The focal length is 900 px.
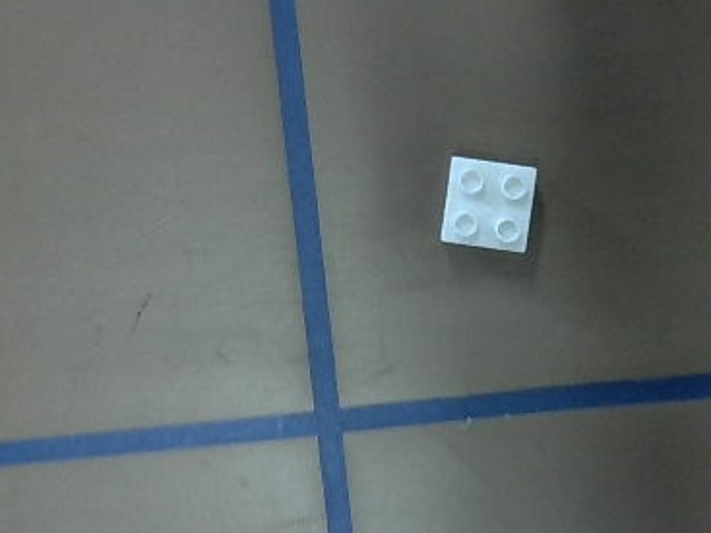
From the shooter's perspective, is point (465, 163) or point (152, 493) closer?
point (465, 163)

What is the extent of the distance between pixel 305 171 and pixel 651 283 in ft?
0.466

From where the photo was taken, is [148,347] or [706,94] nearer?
[706,94]

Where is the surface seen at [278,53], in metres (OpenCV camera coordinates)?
(-0.029, -0.082, 0.344)

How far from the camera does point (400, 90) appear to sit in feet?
1.122

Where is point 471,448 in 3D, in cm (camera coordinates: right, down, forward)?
(4.7, 7.3, 35.8)

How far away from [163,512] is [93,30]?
0.193 m

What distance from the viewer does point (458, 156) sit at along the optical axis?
343mm

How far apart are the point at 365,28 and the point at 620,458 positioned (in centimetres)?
19.7

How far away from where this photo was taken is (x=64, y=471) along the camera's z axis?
37.4 cm

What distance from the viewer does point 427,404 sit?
0.357 metres

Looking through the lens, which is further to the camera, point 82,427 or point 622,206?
point 82,427

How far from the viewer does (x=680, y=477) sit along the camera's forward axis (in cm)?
35.1

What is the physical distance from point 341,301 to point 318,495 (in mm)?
80

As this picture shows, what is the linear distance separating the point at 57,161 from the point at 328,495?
0.557 feet

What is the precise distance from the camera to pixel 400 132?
34.4cm

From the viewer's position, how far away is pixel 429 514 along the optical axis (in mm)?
363

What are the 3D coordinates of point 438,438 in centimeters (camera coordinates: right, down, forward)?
(3.3, 6.9, 35.9)

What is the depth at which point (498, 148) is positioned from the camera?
341 millimetres

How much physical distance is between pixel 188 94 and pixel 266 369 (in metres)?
0.112

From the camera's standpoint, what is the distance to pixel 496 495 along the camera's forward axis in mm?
359
